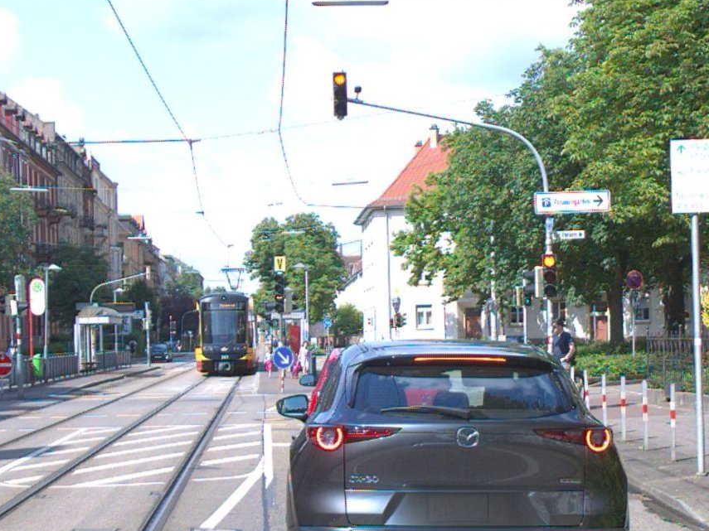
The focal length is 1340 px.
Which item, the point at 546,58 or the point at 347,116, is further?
the point at 546,58

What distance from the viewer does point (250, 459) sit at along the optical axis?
17.5 metres

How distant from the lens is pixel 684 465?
603 inches

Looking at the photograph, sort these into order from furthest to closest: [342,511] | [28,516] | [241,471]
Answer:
[241,471] → [28,516] → [342,511]

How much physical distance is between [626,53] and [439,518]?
28.3 m

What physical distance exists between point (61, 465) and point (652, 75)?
21554 millimetres

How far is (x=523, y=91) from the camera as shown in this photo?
45.1m

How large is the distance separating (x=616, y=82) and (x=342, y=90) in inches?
457

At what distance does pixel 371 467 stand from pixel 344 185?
55034mm

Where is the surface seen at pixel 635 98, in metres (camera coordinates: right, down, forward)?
(7.00, -3.95, 33.37)

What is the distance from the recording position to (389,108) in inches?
1047

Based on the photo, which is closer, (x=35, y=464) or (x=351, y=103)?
(x=35, y=464)

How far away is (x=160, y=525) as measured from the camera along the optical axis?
11.1 m

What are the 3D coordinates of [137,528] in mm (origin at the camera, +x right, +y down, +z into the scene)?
(-1794, 2076, 11023)

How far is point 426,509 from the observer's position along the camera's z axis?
6166mm

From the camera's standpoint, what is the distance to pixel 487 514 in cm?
643

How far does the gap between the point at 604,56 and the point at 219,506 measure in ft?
91.6

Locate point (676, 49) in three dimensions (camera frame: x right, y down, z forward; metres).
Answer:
(8.58, -5.49, 35.79)

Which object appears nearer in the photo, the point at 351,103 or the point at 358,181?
the point at 351,103

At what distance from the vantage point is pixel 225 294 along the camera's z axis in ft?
189

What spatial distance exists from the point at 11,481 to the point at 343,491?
31.2ft

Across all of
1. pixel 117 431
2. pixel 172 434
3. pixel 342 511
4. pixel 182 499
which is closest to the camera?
pixel 342 511

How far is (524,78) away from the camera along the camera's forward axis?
45389mm
